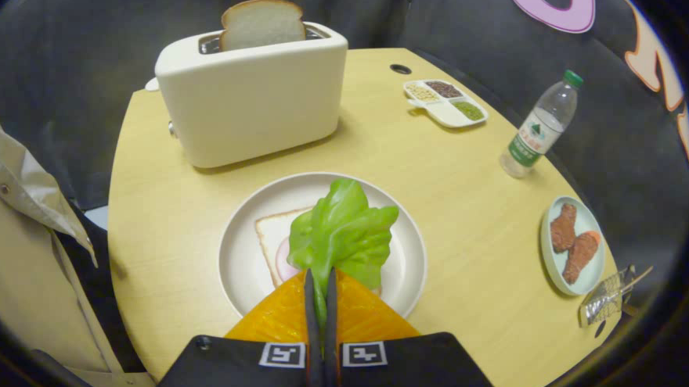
Input: Which has the lower depth value, the divided snack tray at <445, 102> or the leafy greens at <344, 233>? Reply in plain English.
Output: the leafy greens
Input: What is the Euclidean distance between the leafy greens at <344, 233> and the cream toaster at <250, 95>? Reply in plain English.
Output: Just about 189mm.
Input: How far off is the round wooden table at <170, 228> from whoever took this picture? Reply in plain English.
Output: I'd estimate 254mm.
Input: Give an estimate of the distance between the round wooden table at <170, 228> and the divided snack tray at <445, 102>. Reply in plain English.
Output: 531mm
Input: Let me know whether the white plate at <236, 259> is farther from the camera than 500mm. Answer yes or no.
Output: No
